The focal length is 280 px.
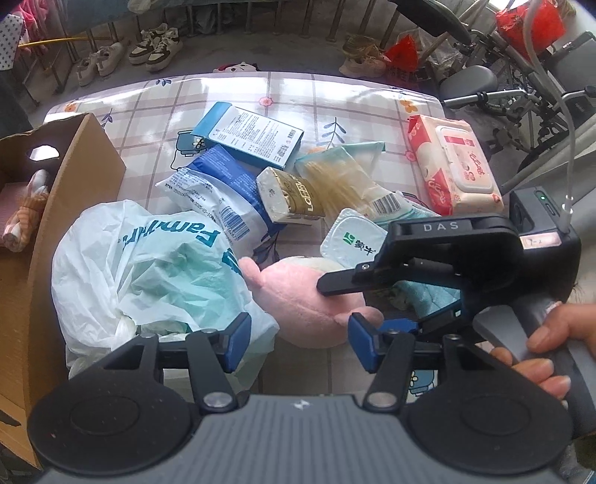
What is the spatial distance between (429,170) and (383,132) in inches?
3.89

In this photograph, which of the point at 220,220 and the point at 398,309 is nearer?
the point at 220,220

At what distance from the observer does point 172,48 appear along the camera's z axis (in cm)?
89.8

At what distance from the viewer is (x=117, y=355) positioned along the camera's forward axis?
75 millimetres

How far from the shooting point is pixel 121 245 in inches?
6.82

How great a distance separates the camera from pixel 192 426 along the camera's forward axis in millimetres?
50

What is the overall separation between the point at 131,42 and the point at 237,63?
2.333 ft

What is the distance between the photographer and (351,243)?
25.8cm

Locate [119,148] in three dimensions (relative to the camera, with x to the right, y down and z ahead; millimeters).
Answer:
(-265, -155, 326)

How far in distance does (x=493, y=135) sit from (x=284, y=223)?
1.477 meters

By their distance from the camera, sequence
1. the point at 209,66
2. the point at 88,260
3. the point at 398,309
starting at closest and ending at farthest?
1. the point at 88,260
2. the point at 398,309
3. the point at 209,66

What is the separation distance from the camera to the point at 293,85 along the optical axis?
393 millimetres

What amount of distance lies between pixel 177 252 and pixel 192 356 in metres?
0.110

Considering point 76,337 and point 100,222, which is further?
point 100,222

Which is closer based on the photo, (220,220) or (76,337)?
(76,337)

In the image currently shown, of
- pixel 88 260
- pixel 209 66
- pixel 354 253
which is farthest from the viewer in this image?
pixel 209 66

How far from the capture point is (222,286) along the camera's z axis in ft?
0.565

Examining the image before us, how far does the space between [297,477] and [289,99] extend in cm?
44.1

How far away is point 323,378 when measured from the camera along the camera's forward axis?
0.265 metres

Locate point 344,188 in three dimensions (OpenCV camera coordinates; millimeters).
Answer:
(50, -72, 301)

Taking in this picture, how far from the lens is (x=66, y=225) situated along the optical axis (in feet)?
0.655

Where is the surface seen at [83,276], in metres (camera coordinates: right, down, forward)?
(-0.154, 0.016, 0.154)

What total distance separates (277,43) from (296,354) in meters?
1.394
